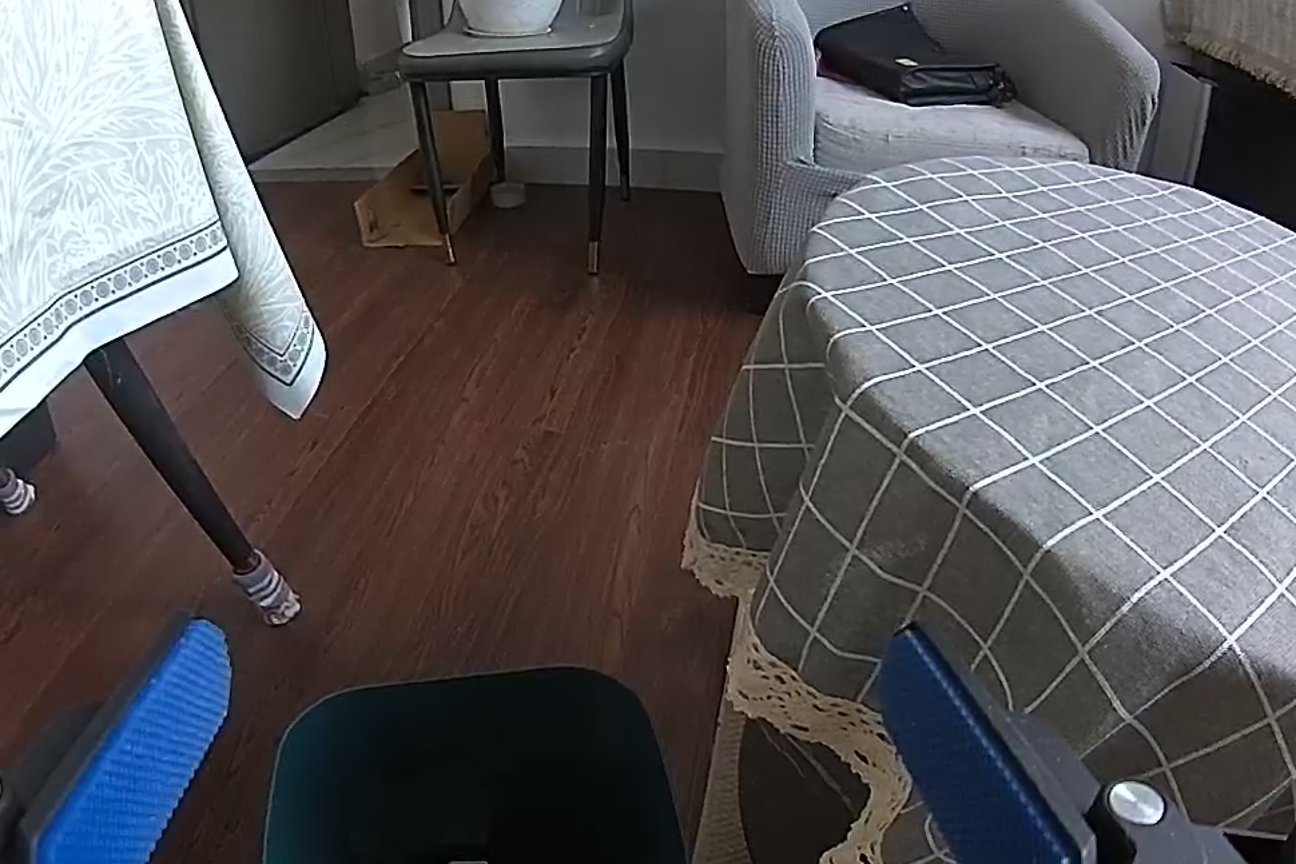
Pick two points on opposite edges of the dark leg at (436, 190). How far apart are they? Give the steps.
Actual size ≈ 37.0 cm
Opposite edges: (417, 80), (449, 262)
Size in pixels = √((449 − 417)² + (262 − 80)²) = 185 px
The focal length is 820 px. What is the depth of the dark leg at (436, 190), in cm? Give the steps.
Distance = focal length × actual size ÷ size in pixels = 820 × 37.0 ÷ 185 = 164.0 cm
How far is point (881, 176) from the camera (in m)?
0.467
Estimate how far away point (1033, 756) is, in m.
0.072
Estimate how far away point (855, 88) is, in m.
1.301
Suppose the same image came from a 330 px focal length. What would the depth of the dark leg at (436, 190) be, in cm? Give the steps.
Distance = focal length × actual size ÷ size in pixels = 330 × 37.0 ÷ 185 = 66.0 cm
